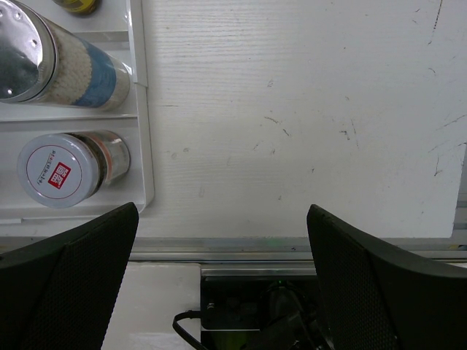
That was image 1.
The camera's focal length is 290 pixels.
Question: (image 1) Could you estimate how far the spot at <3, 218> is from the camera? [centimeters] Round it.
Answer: Around 32 cm

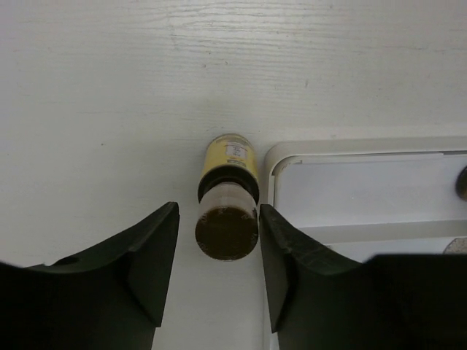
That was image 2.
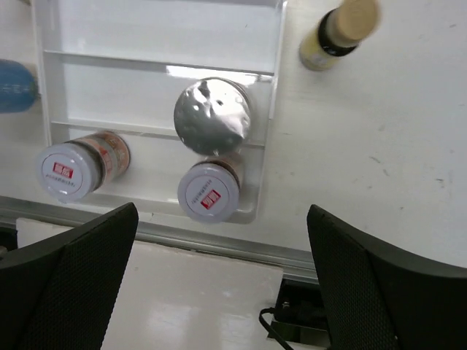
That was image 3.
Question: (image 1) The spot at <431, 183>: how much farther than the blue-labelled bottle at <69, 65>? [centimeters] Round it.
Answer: Around 15 cm

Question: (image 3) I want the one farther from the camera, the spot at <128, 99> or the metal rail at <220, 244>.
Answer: The metal rail at <220, 244>

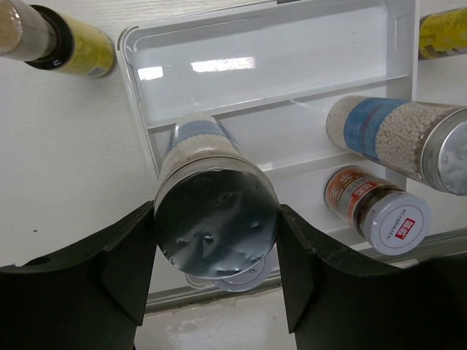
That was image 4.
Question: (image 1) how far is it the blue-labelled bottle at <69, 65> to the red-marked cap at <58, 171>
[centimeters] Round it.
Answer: Around 9 cm

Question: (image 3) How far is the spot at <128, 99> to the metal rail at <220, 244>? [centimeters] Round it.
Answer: Around 23 cm

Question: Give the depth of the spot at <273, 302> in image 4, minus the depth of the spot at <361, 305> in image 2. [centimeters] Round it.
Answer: 35 cm

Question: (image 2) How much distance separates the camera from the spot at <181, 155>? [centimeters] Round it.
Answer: Around 27 cm

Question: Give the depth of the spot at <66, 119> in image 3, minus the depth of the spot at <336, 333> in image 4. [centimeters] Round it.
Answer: 30 cm

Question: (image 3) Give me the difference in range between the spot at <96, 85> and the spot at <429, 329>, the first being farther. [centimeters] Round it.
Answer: Around 30 cm

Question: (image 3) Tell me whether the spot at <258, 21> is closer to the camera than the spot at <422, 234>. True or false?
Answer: True

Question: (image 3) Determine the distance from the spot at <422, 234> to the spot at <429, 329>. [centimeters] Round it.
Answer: Around 38 cm

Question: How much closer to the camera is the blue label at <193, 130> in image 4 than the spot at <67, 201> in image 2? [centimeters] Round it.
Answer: 8 cm

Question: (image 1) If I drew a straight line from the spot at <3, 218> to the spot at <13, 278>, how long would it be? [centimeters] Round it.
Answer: Around 33 cm

